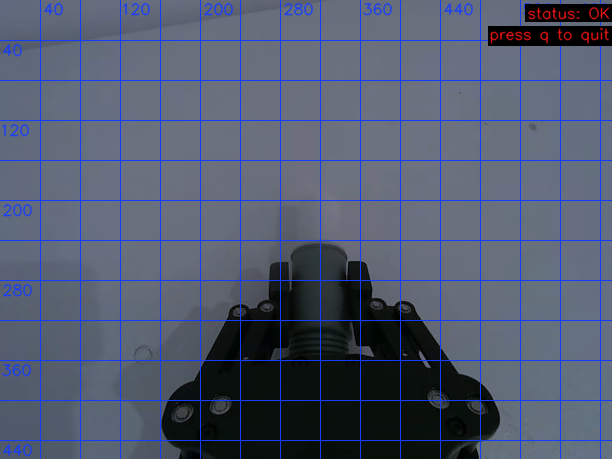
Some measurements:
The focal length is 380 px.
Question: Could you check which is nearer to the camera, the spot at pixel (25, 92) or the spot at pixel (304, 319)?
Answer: The spot at pixel (304, 319).

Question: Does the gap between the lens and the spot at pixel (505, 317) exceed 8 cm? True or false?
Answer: True.

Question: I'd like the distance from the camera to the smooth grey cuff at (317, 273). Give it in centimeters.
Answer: 16.7 cm.

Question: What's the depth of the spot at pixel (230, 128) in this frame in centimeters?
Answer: 28.4 cm.

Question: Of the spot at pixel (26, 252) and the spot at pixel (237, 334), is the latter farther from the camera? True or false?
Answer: False.

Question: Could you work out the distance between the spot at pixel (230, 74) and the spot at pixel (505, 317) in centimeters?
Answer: 27.2 cm.

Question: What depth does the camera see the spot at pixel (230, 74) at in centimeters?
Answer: 31.7 cm.

